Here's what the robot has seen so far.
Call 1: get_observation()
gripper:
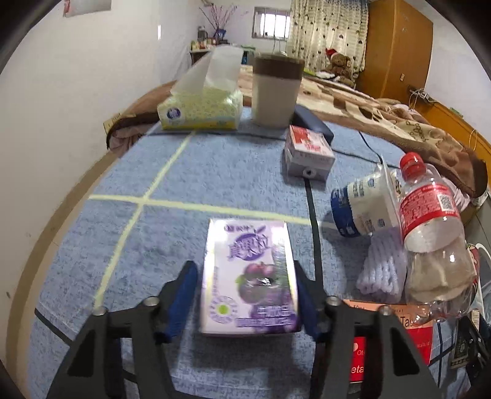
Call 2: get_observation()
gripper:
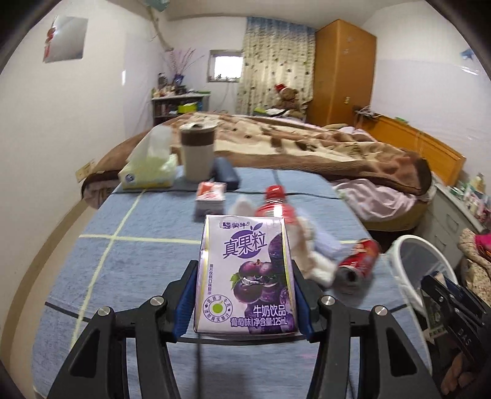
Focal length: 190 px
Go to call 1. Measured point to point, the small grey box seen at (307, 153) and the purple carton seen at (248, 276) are 15.0 centimeters apart.
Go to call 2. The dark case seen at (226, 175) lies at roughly 43.4 centimeters from the camera.
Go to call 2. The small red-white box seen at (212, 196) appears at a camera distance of 33.4 centimeters.
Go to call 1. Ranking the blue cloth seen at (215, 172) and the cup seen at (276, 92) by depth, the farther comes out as the cup.
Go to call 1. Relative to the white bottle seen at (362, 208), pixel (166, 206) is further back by 4.2 centimeters.
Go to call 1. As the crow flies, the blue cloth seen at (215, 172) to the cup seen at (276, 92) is 17.2 centimeters.
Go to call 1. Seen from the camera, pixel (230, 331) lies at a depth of 7.8 centimeters.
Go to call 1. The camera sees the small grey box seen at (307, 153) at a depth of 18.8 centimeters.
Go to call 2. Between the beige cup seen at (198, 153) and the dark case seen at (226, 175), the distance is 8.2 centimeters.
